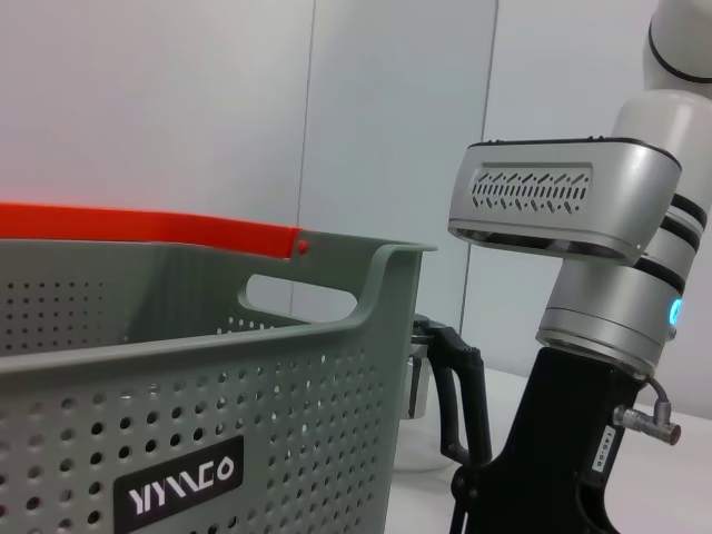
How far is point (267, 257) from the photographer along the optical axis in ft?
1.586

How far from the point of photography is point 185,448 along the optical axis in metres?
0.255

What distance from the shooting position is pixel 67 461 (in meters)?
0.221

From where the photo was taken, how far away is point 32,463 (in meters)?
0.213

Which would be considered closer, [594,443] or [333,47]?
[594,443]

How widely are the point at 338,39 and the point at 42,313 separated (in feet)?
1.291

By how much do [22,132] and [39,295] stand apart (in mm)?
108

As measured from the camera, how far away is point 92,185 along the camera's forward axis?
19.39 inches

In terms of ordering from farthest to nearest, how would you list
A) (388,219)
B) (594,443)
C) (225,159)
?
(388,219) → (225,159) → (594,443)

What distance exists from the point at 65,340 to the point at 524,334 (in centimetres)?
64.1

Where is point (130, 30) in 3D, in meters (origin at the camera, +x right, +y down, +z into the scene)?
(-0.159, -0.177, 0.499)

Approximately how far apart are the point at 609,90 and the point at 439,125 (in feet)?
0.711

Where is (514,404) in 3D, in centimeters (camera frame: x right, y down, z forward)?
(19.3, 15.5, 79.3)

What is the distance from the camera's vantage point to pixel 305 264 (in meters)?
0.463

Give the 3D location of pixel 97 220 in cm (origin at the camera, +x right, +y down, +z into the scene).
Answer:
(-17.9, -3.6, 48.6)

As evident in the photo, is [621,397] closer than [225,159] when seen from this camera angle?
Yes

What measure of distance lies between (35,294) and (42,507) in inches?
10.65

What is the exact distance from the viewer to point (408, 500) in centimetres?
50.7

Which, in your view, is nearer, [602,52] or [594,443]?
[594,443]

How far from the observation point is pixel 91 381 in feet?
0.725

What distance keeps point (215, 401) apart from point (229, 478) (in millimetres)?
35

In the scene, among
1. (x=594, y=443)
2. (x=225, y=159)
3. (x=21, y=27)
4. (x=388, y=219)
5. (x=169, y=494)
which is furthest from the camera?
(x=388, y=219)

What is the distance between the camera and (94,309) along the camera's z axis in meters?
0.486
